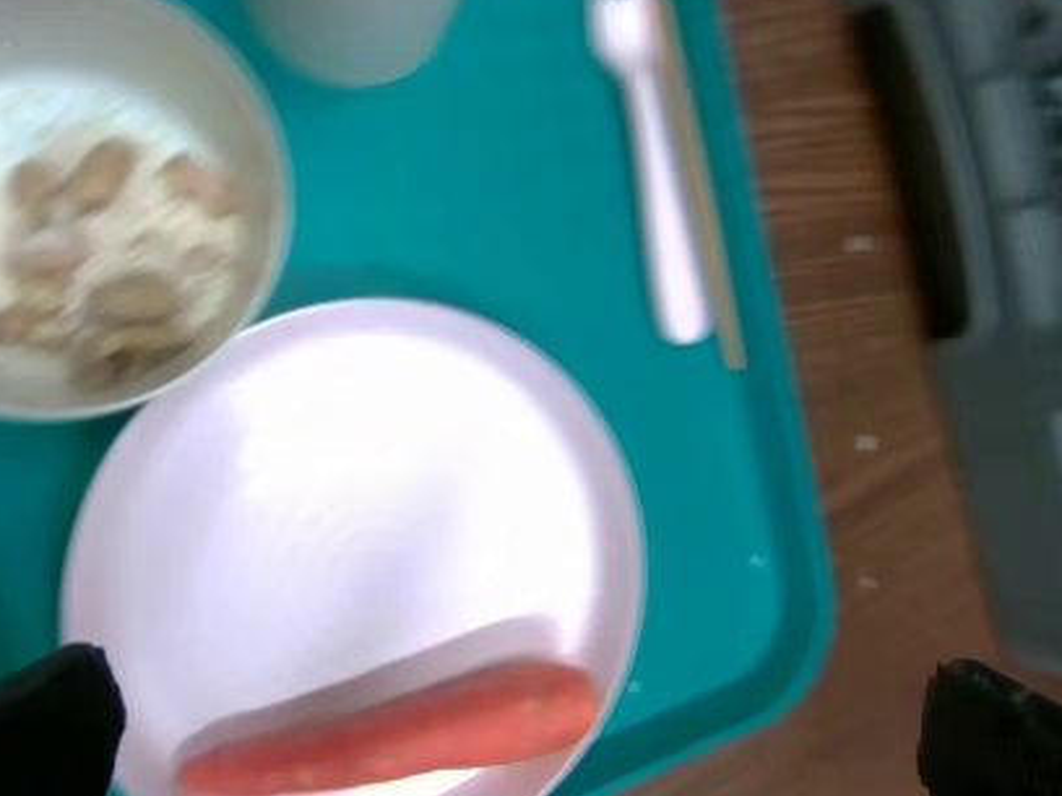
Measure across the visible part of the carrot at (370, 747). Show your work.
True span ≈ 13.1 cm
Endpoints: (197, 791), (593, 692)
Span in the image = sqrt((593 - 197)^2 + (791 - 692)^2) = 408 px
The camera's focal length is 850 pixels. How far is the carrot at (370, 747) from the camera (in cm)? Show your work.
Distance = focal length * true span / span in the image = 850 * 13.1 / 408 = 27.3 cm
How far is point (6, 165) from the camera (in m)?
0.247
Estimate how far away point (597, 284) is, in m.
0.325
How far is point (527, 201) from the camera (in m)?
0.315
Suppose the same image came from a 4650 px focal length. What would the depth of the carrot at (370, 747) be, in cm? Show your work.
Distance = focal length * true span / span in the image = 4650 * 13.1 / 408 = 149.3 cm
